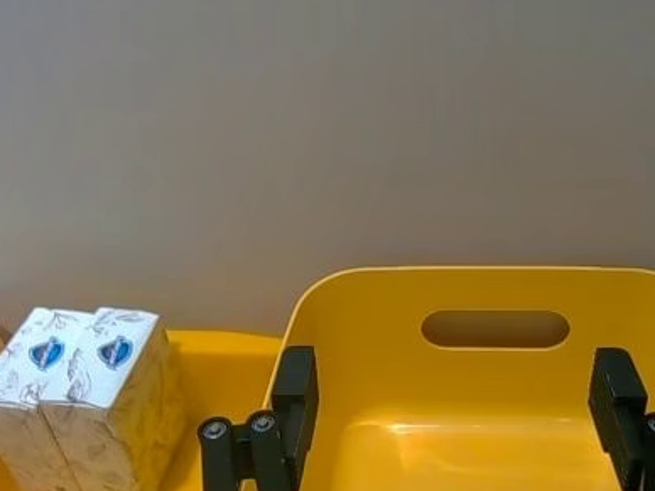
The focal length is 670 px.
Estimate how far from the lens point [370, 199] is. (Unit: inches) -> 13.0 in
Distance of point [378, 83] from the lens, in inches? -> 11.3 in
Point [370, 199] and point [508, 363]: distance, in inches? -> 5.0 in
How do point [189, 91] and point [547, 446] compare, which is closer to the camera? -> Point [189, 91]
Depth estimate for point [66, 436], please. (Unit: inches) -> 13.5 in
